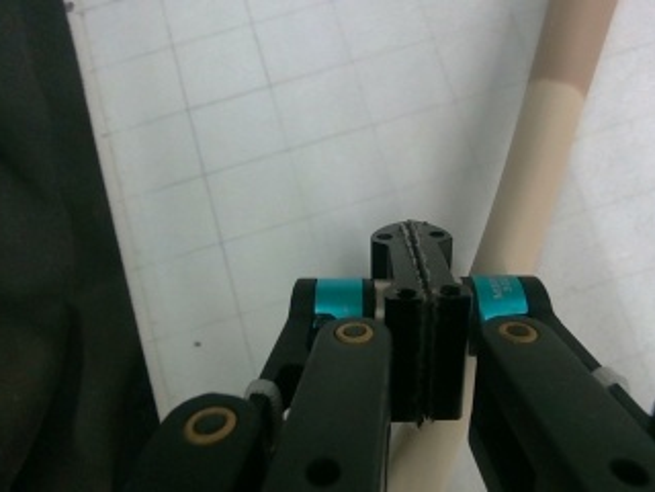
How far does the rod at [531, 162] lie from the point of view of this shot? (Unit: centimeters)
9.3
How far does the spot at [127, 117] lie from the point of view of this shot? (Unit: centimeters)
13.0
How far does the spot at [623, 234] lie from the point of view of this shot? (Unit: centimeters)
11.2
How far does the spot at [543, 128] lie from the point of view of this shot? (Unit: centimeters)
9.3
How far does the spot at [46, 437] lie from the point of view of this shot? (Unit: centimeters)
16.5
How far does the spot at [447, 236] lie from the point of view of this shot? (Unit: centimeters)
8.7
